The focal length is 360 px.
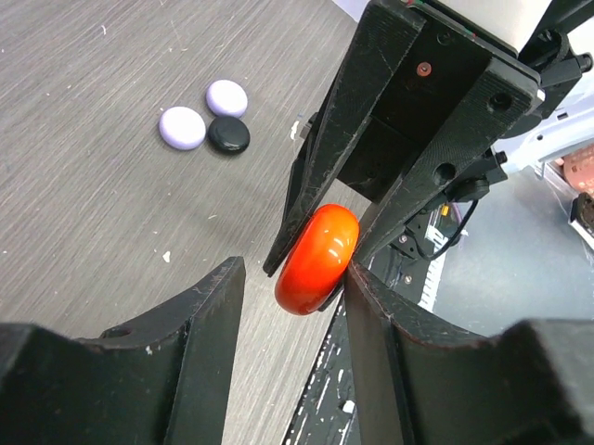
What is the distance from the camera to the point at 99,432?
0.05m

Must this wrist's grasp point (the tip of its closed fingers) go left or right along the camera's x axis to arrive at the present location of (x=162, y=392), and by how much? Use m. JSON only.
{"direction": "left", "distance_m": 0.020}

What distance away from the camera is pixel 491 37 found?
141 millimetres

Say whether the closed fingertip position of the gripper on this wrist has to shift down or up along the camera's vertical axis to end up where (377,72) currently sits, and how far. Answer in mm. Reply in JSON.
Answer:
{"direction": "up", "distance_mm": 77}

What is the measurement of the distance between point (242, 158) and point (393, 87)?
0.29 metres

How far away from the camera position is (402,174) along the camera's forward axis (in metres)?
0.16

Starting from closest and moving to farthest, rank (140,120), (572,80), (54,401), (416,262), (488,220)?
(54,401)
(572,80)
(140,120)
(416,262)
(488,220)

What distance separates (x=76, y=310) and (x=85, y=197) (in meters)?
0.11

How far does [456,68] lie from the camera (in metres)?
0.14

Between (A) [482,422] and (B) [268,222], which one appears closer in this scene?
(A) [482,422]

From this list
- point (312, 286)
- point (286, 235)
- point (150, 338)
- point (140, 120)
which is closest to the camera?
point (150, 338)

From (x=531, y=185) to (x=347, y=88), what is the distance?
69.0cm

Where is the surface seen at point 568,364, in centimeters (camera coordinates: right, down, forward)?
(2.5, 1.3, 3.3)

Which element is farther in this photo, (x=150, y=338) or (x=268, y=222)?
(x=268, y=222)

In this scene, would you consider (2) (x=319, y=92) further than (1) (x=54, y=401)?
Yes

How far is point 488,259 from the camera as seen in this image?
56.7 cm

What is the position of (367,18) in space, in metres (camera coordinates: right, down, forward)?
(0.026, -0.078, 0.136)

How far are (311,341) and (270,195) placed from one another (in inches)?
6.86

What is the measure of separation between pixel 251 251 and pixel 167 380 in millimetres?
341

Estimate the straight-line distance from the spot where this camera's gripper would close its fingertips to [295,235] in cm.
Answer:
1.6

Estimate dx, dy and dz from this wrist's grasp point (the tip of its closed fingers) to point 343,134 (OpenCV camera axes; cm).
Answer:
(2.2, -5.5, 0.6)

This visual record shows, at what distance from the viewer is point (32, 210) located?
0.32 meters

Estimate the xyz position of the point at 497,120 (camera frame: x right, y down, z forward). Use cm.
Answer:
(7.7, -3.9, 13.7)

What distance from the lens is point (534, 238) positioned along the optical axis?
0.64m

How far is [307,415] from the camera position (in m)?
0.37

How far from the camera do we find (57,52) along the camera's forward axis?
1.235 feet

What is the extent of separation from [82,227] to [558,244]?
75.9 centimetres
